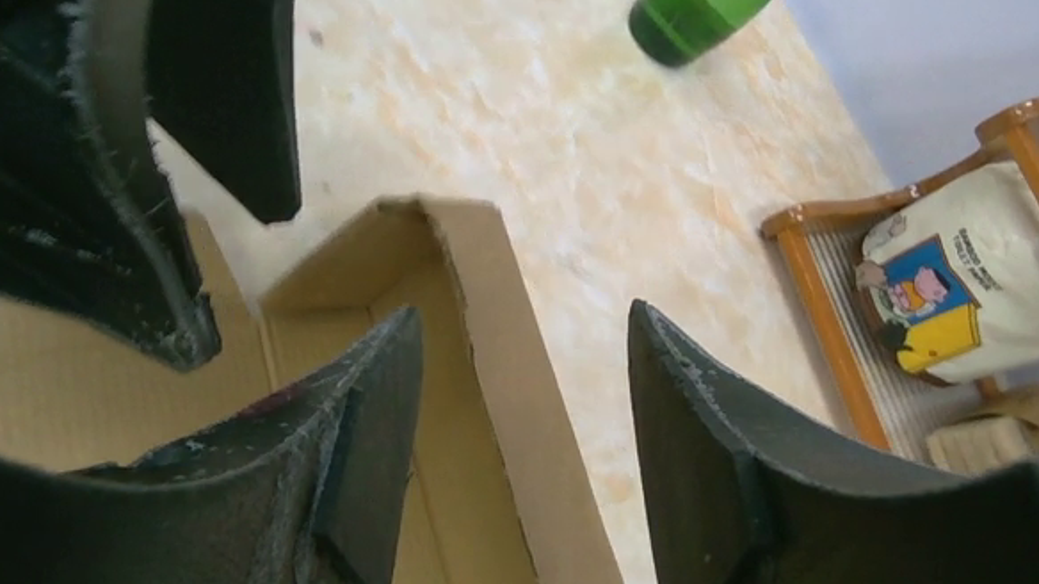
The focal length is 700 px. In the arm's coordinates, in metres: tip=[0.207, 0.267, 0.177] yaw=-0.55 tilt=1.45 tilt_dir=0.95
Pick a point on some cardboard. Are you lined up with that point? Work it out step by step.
Cardboard: pixel (506, 563)
Going straight down, the gripper lands at: (311, 471)
Error right in the image: about 0.074 m
Error up in the image: about -0.029 m
Image right, in the arm's axes = (cos(yaw), sin(yaw)) = (cos(-0.55), sin(-0.55)) = (0.853, -0.523)
Image up, in the arm's axes = (-sin(yaw), cos(yaw)) = (0.523, 0.853)
Move = error right * image right + error up * image up = 0.074 * (0.853, -0.523) + (-0.029) * (0.523, 0.853) = (0.048, -0.063) m
Target = tip + move = (0.207, 0.267) + (0.048, -0.063) = (0.255, 0.204) m
Length of the move = sqrt(0.048^2 + (-0.063)^2) = 0.079 m
Lined up (within 0.02 m)? 0.079 >= 0.02, so no
